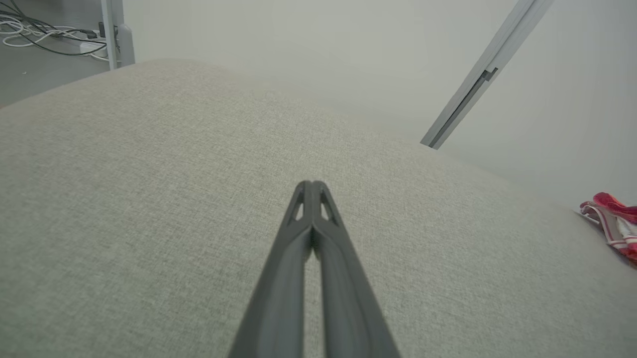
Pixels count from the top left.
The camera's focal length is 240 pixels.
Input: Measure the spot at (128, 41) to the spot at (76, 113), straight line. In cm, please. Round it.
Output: around 78 cm
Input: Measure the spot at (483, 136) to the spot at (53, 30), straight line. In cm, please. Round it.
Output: around 185 cm
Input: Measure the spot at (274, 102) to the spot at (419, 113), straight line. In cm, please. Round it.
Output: around 49 cm
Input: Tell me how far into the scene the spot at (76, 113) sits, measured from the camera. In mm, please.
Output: around 228 mm
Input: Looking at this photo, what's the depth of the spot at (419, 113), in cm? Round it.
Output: around 71 cm
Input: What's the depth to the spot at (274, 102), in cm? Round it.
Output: around 37 cm
